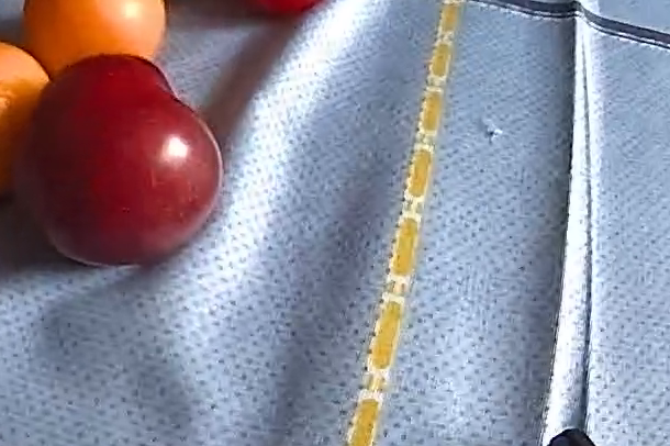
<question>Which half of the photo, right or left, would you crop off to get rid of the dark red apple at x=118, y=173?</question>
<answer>left</answer>
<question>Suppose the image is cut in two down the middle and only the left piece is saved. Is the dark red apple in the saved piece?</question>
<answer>yes</answer>
